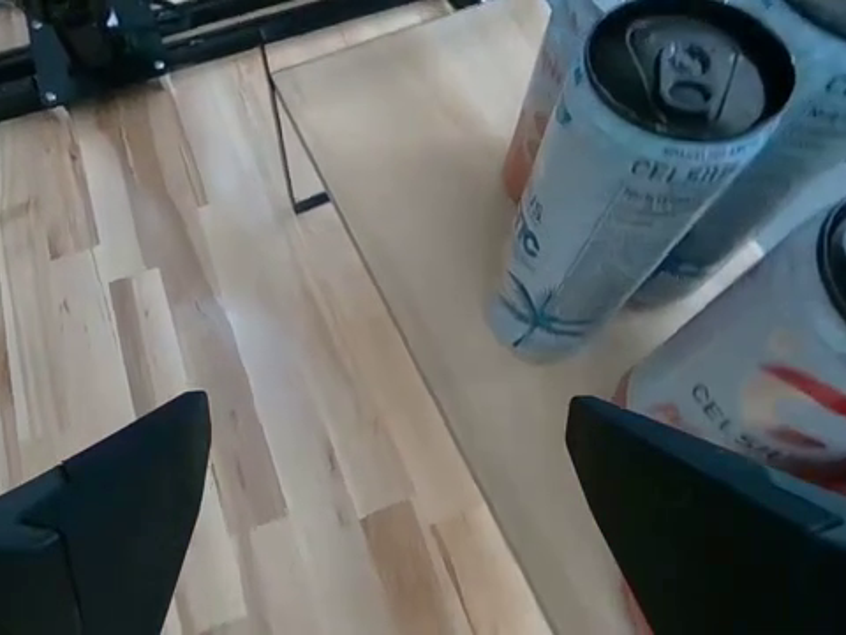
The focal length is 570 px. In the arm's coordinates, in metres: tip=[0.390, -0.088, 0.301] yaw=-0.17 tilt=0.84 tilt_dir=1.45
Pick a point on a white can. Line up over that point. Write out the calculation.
White can: pixel (774, 378)
Spot straight below the gripper: (390, 559)
Gap right in the image ≈ 0.097 m
Gap up in the image ≈ 0.020 m
Image right, in the arm's axes = (cos(yaw), sin(yaw)) = (cos(-0.17), sin(-0.17)) = (0.986, -0.169)
Image up, in the arm's axes = (-sin(yaw), cos(yaw)) = (0.169, 0.986)
Move = gap right × image right + gap up × image up = 0.097 × (0.986, -0.169) + 0.020 × (0.169, 0.986) = (0.099, 0.003) m
New position = tip + move = (0.390, -0.088) + (0.099, 0.003) = (0.489, -0.085) m
Distance to move = √(0.099² + 0.003²) = 0.099 m
Already lined up (within 0.02 m)? 0.099 ≥ 0.02, so no
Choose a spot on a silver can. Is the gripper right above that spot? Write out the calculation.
Silver can: pixel (677, 89)
Spot straight below the gripper: (390, 559)
Gap right in the image ≈ 0.078 m
Gap up in the image ≈ 0.091 m
Image right, in the arm's axes = (cos(yaw), sin(yaw)) = (cos(-0.17), sin(-0.17)) = (0.986, -0.169)
Image up, in the arm's axes = (-sin(yaw), cos(yaw)) = (0.169, 0.986)
Move = gap right × image right + gap up × image up = 0.078 × (0.986, -0.169) + 0.091 × (0.169, 0.986) = (0.092, 0.077) m
New position = tip + move = (0.390, -0.088) + (0.092, 0.077) = (0.482, -0.011) m
Distance to move = √(0.092² + 0.077²) = 0.120 m
Lined up (within 0.02 m)? 0.120 ≥ 0.02, so no
